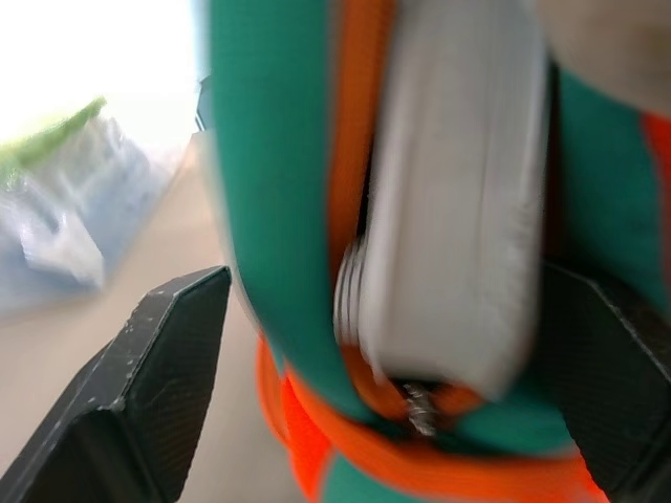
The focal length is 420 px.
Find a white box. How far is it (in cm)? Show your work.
Pixel: (451, 200)
Edge pixels: (374, 176), (543, 207)
Span in the image = √((543 - 374)² + (207 - 176)²) = 172 px
Physical span ≈ 2.9 cm
Distance = focal length · physical span / span in the image = 420 · 2.9 / 172 = 7.1 cm
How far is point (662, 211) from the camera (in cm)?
6.6
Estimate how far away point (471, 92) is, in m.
0.069
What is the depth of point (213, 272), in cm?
8.7
